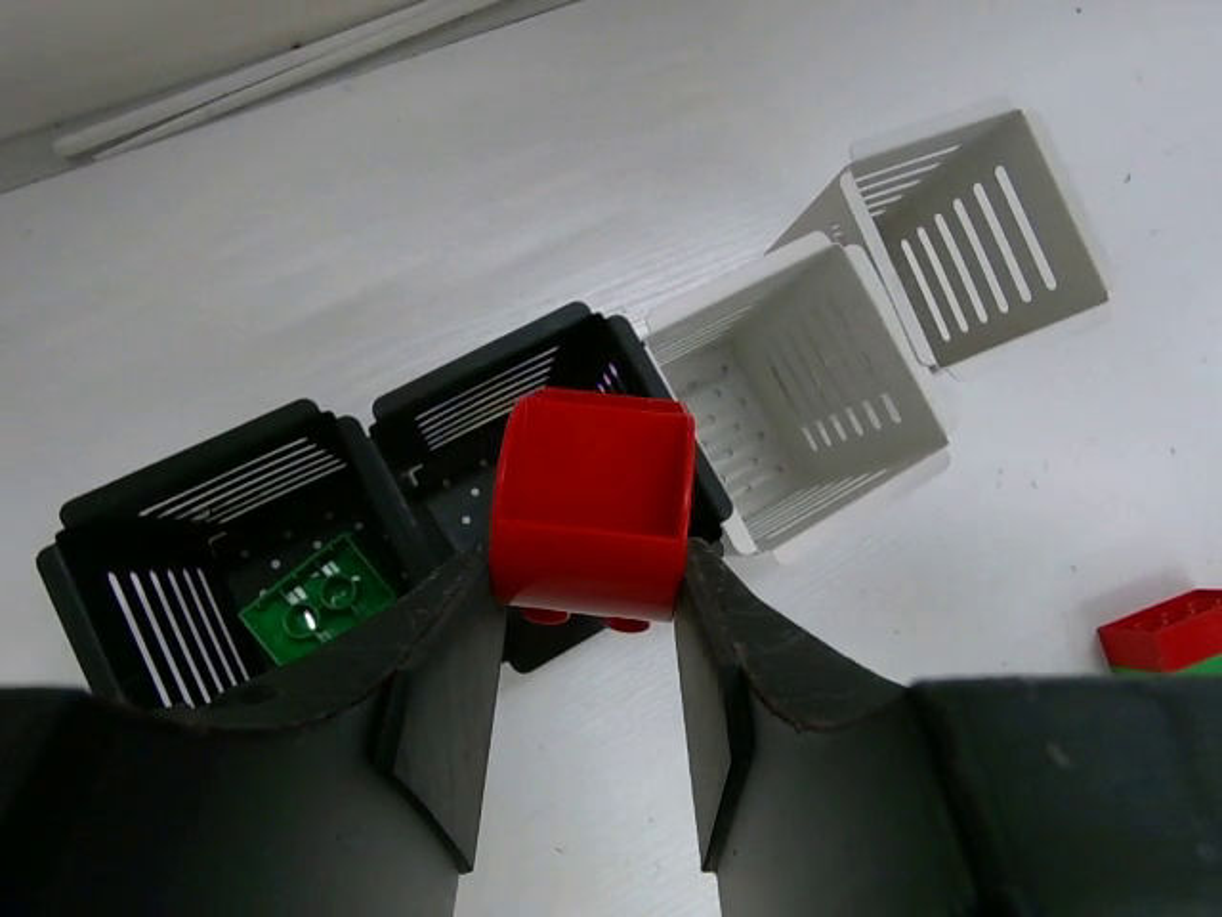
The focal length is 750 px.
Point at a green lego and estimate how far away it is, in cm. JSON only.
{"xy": [337, 591], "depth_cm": 28.7}
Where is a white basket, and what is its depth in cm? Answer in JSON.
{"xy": [787, 354], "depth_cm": 30.5}
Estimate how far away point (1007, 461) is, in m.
0.363
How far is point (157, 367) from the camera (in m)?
0.296
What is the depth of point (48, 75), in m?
0.296
